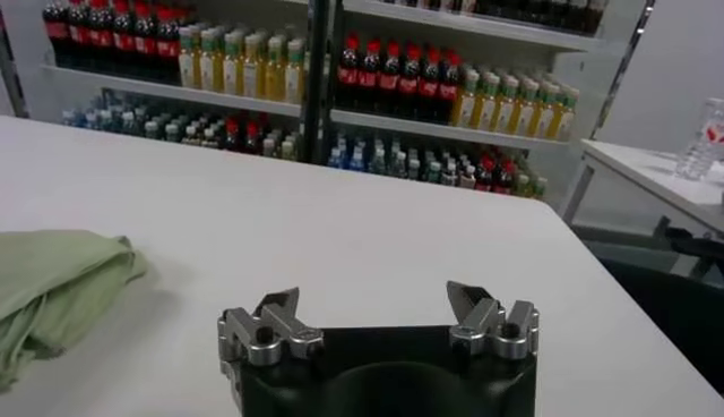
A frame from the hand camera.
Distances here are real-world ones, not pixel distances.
how far away is the spot at (153, 77) from the spot at (352, 78)
A rough figure will do.
0.7 m.
Distance of the spot at (197, 373) relative to the spot at (544, 347)? A rough figure will do.
0.3 m.
is the spot at (197, 373) behind the spot at (153, 77) depth-wise
Nope.
How far back from the lens is the spot at (166, 68)? A rough figure will do.
1.3 m.
How distant is the spot at (166, 68) from the spot at (261, 51)? A rough figure will do.
0.3 m.
Quick one: depth of the spot at (261, 51)? A rough figure will do.
1.3 m.
